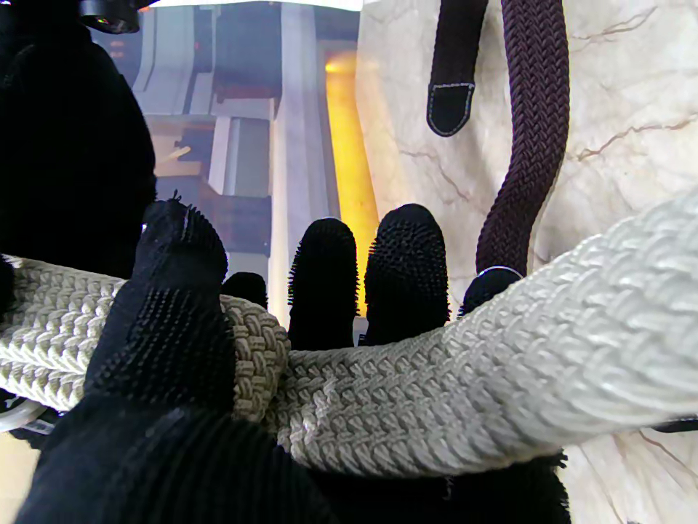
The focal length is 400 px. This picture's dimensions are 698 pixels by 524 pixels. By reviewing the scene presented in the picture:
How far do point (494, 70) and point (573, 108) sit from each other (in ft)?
0.296

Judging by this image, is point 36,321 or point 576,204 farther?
point 576,204

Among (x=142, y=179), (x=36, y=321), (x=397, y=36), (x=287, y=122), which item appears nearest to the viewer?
(x=36, y=321)

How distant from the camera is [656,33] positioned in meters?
0.164

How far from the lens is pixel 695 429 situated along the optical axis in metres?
0.145

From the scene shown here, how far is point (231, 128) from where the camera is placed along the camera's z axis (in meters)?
0.713

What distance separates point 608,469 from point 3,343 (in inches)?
9.59

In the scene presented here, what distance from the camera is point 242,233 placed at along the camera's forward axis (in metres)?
0.582

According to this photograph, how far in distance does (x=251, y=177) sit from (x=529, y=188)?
51.6 centimetres

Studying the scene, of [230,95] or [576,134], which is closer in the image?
[576,134]

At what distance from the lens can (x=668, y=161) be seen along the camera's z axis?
0.161 meters

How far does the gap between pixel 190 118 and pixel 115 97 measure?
2.020 feet

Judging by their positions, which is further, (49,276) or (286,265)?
(286,265)

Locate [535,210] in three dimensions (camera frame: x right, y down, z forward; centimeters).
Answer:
(9.8, -2.7, 22.8)

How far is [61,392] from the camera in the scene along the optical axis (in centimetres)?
9.2

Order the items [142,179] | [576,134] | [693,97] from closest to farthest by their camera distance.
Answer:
[693,97] → [142,179] → [576,134]

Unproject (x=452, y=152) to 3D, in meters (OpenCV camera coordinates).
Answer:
(0.086, -0.093, 0.357)

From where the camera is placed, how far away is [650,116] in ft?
0.551

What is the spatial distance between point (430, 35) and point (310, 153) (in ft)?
1.134

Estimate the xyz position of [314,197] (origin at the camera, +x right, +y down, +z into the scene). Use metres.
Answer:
(-0.059, -0.105, 0.654)

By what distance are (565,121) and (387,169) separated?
15.24 inches

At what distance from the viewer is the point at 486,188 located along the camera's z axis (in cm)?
29.8

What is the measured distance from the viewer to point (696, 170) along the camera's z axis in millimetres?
150
